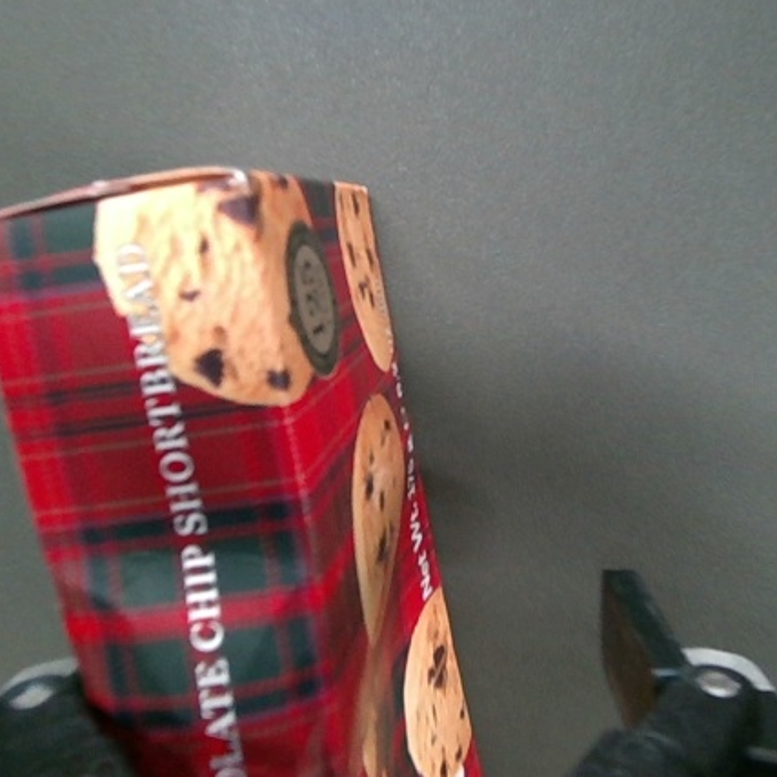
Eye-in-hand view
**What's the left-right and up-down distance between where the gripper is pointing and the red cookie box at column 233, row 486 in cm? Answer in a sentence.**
Lining up the fingers on the red cookie box means moving them 1.7 centimeters to the left and 4.5 centimeters up.

